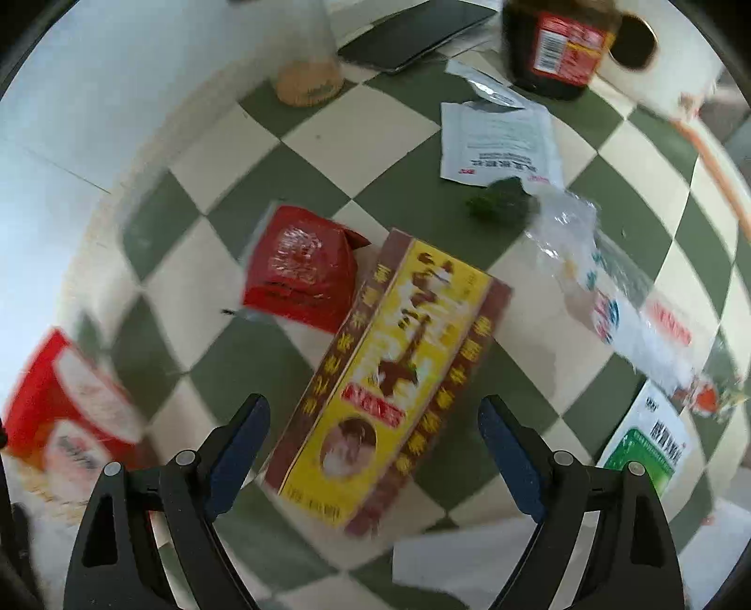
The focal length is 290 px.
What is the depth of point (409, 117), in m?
0.133
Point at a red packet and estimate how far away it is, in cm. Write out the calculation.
Position in the image: (301, 266)
Endpoints: (287, 319), (319, 217)
Apparent size = √((319 - 287)² + (319 - 217)²) = 107 px
Real size ≈ 5.2 cm
Depth = focal length × real size / apparent size = 290 × 5.2 / 107 = 14.1 cm
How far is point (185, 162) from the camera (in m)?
0.158
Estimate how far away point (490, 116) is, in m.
0.124
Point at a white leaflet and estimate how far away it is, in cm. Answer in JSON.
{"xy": [496, 141], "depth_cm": 12.1}
